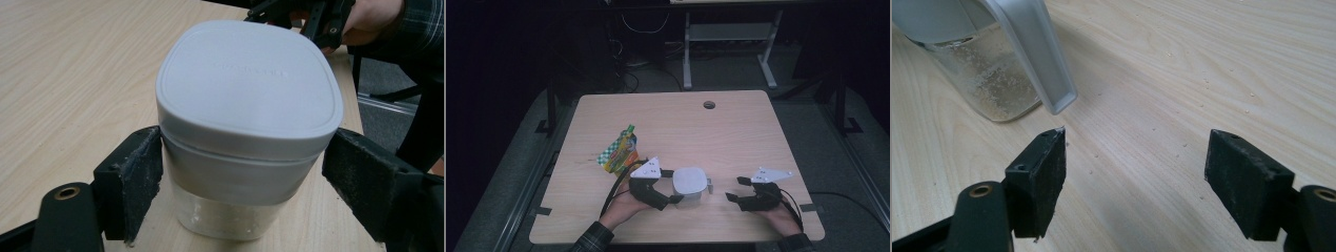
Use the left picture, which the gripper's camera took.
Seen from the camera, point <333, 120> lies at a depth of 74 millimeters.
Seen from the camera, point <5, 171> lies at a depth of 184 millimeters.
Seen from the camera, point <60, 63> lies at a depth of 280 millimeters.
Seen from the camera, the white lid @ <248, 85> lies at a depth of 81 millimeters.
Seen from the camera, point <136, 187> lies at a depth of 71 millimeters.
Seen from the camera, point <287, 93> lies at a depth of 80 millimeters.
